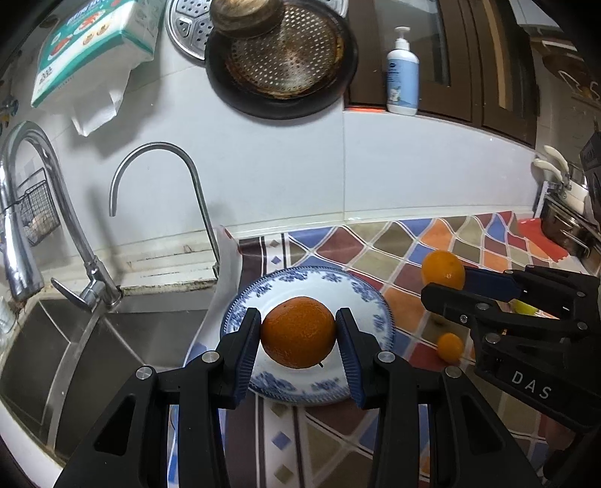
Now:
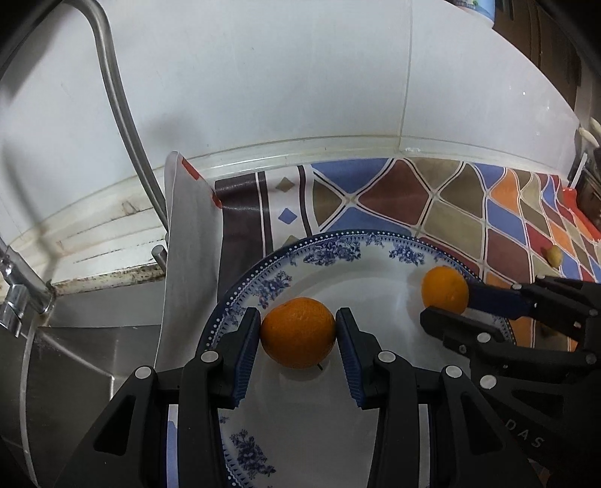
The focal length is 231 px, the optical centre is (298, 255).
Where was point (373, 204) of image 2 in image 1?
[325, 253]
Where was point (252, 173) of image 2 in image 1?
[258, 236]
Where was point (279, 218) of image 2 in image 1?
[271, 261]
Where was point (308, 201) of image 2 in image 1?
[287, 252]
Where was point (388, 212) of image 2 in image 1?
[332, 258]
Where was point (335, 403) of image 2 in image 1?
hidden
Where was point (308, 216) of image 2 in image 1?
[287, 260]
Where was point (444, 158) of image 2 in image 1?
[376, 221]
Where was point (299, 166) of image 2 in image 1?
[281, 234]
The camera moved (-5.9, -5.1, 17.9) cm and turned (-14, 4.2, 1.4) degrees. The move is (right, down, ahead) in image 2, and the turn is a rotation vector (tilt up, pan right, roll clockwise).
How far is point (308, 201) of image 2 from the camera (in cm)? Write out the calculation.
In image 1: (287, 252)
Lens distortion: small
With the camera's turn undone = (287, 252) rotated by (14, -4.2, -1.4) degrees = (268, 194)
Shift in x = 268 - 308 = -40 px
Pixels from centre = 268 - 298 = -30 px
Depth = (focal length * move right - pixels from centre * move ahead) / shift = (231 * (-5.9) - (-30) * 17.9) / (-40) = (-1362.9 - (-537)) / (-40) = -825.9 / (-40) = 20.6 cm
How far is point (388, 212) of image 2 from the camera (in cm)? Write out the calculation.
In image 1: (332, 258)
Lens distortion: too large to triangulate
Depth by eye: about 21.5 cm
